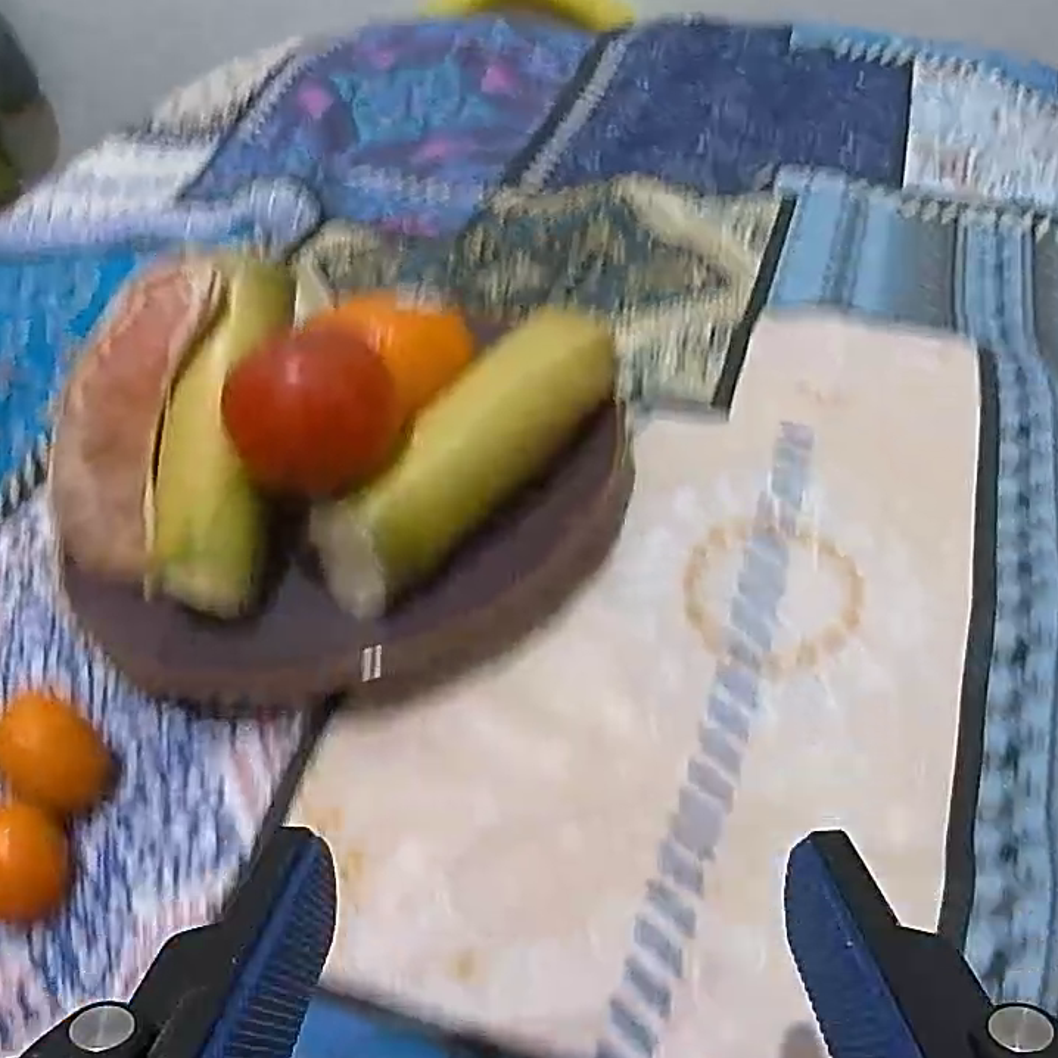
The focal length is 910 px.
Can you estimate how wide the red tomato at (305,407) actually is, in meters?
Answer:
Approximately 0.046m.
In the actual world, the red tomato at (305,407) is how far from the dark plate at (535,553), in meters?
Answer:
I'd say 0.074m.
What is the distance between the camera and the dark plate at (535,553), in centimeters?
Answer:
Looks like 25.1cm.
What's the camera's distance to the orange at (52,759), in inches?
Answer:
The depth is 8.6in.
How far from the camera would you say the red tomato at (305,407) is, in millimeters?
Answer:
Around 225mm.
